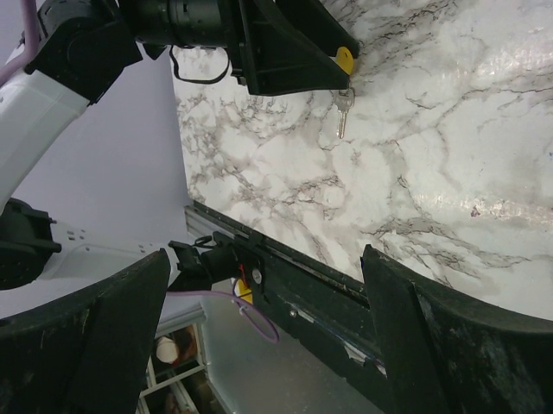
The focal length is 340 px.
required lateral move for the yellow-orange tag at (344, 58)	Right.
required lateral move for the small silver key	Right.
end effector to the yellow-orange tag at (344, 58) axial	23.4 cm.
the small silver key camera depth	35.1 cm.
